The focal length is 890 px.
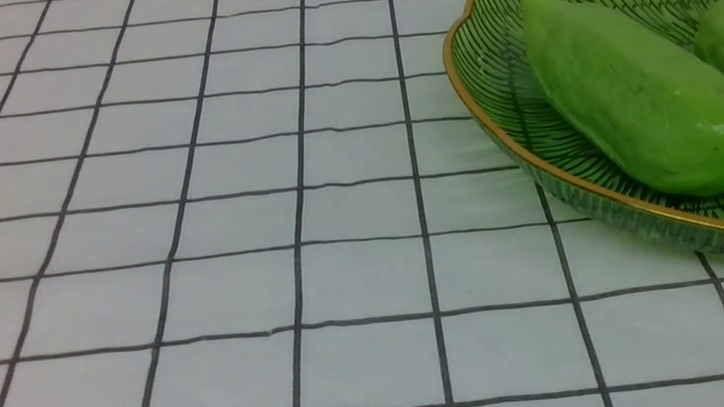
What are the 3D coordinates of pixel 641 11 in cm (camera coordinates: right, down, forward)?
(13.4, -9.2, 42.6)

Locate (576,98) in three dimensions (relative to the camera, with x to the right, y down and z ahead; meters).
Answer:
(0.081, -0.040, 0.335)

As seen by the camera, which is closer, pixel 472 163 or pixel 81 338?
pixel 81 338

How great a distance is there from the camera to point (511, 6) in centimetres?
41.0

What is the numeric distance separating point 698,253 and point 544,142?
0.08m

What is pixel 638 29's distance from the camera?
0.34 m

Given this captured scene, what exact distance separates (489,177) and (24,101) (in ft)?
0.74

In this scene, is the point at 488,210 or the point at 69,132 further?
the point at 69,132

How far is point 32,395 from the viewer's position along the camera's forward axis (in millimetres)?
288

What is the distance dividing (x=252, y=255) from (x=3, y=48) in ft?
0.75

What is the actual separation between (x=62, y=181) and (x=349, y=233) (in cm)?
12.9

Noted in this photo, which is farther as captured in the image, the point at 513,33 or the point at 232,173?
the point at 513,33

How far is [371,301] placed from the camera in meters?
0.31

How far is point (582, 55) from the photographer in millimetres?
335

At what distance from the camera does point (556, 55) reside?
1.134 ft

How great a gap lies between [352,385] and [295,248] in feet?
0.23

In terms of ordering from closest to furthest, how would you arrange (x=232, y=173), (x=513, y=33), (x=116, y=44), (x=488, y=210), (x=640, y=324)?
(x=640, y=324), (x=488, y=210), (x=232, y=173), (x=513, y=33), (x=116, y=44)

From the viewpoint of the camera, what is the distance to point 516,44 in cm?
40.6

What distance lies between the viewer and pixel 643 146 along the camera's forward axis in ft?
1.01

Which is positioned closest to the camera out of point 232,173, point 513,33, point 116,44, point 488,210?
point 488,210

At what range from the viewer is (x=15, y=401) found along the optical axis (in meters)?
0.29

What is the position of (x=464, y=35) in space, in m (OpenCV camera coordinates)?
(0.043, -0.070, 0.375)

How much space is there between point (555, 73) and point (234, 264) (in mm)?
143
